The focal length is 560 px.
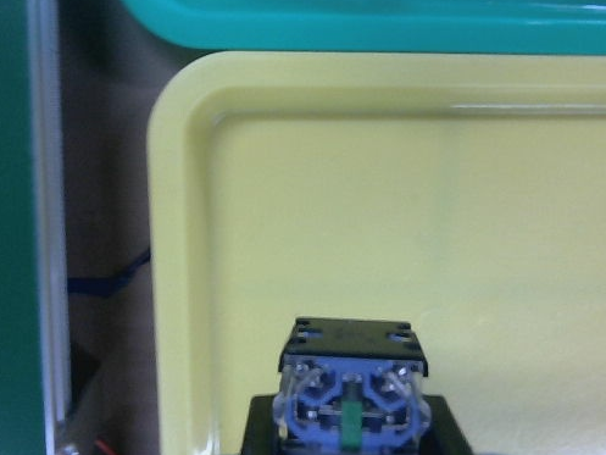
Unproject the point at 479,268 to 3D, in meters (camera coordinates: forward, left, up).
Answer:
(0.288, -0.091, -0.021)

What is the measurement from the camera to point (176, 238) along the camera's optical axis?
239mm

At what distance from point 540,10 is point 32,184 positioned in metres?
0.230

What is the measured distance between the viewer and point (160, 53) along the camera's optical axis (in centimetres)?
24.9

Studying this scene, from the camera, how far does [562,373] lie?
0.308m

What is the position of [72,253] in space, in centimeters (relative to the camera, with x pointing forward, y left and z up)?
(26.3, 10.7, -1.2)

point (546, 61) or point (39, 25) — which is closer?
point (39, 25)

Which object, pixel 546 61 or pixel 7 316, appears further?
pixel 546 61

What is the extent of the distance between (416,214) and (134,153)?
13.7 centimetres

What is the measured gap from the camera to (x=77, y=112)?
251mm

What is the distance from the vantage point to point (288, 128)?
0.262m

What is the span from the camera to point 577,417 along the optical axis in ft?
1.034

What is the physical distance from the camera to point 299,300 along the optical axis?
0.280 m

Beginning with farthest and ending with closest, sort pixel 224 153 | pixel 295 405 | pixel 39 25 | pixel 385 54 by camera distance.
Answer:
pixel 224 153 → pixel 385 54 → pixel 39 25 → pixel 295 405

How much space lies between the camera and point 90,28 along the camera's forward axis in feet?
0.800

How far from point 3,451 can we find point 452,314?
0.684ft

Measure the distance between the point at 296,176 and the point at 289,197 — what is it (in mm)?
10

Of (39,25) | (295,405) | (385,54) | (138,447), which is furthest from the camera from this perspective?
(138,447)

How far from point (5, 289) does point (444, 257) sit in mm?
196

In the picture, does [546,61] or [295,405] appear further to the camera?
[546,61]

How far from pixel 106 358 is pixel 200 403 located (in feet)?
0.172

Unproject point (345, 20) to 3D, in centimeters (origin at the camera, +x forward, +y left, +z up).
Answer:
(22.8, -1.7, 8.4)

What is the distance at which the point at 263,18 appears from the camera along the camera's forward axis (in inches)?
8.84
